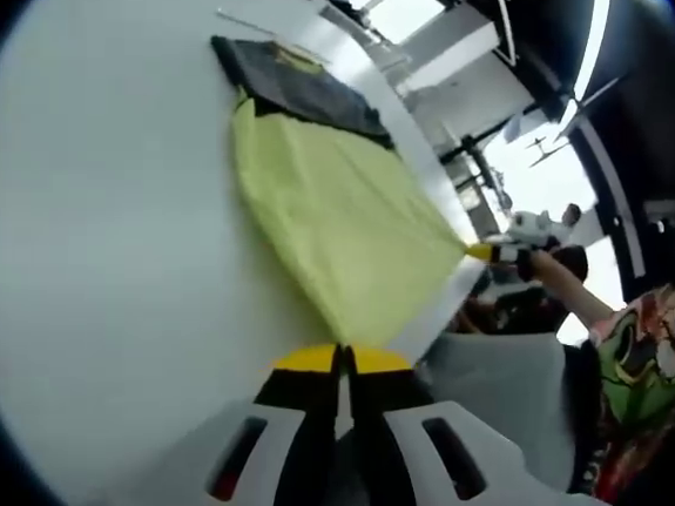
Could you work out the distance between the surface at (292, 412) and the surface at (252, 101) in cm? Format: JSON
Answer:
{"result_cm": 24.0}
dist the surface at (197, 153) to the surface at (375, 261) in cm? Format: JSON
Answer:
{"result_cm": 18.6}
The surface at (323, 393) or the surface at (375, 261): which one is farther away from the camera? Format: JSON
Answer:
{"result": "surface at (375, 261)"}
